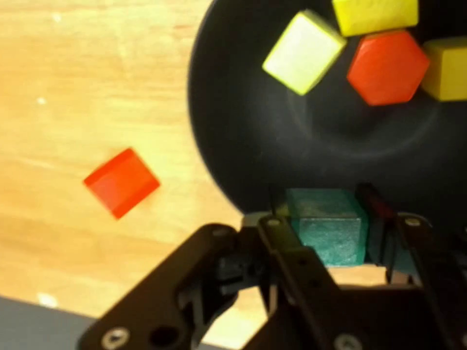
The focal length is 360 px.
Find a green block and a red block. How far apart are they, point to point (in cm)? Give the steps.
Green block: at (329, 217), depth ≈ 14.5 cm
Red block: at (391, 61), depth ≈ 17.9 cm
Gap across the image ≈ 8.3 cm
Depth gap = 17.9 - 14.5 = 3.4 cm
Straight-line distance = sqrt(gap across the image^2 + depth gap^2) = sqrt(8.3^2 + 3.4^2) = 9.0 cm
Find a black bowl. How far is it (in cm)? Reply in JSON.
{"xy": [460, 159], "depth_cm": 19.9}
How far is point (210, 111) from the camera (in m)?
0.190
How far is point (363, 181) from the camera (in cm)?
23.2
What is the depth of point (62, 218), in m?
0.357
